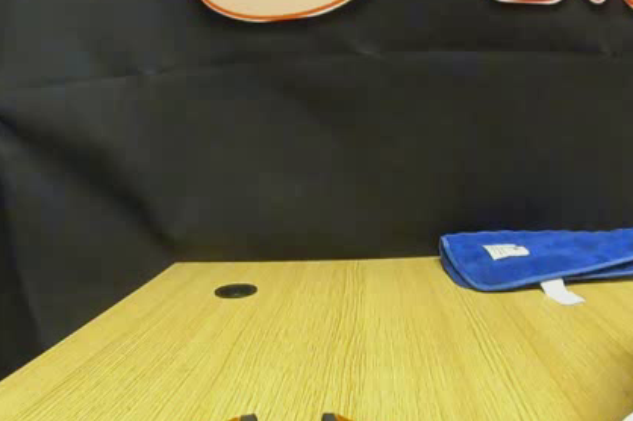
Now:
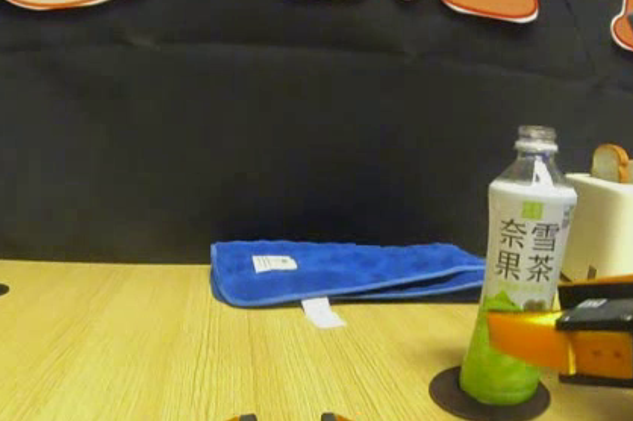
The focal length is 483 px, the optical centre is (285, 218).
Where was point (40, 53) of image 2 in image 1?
[262, 64]
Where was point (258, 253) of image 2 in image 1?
[487, 243]
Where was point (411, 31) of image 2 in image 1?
[604, 32]
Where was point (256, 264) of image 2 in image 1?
[491, 252]
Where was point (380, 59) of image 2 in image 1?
[582, 59]
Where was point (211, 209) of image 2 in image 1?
[436, 205]
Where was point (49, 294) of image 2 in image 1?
[299, 290]
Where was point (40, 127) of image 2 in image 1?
[276, 134]
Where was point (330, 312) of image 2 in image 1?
[568, 292]
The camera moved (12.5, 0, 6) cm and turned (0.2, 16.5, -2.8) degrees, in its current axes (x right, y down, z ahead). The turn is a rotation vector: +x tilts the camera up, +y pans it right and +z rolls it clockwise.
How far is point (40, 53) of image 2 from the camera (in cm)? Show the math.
Match in image 1: (262, 64)
Lens distortion: too large to triangulate
Depth by eye ≈ 51.9 cm
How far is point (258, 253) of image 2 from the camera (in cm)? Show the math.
Match in image 1: (487, 243)
Lens distortion: too large to triangulate
Depth by eye ≈ 61.7 cm
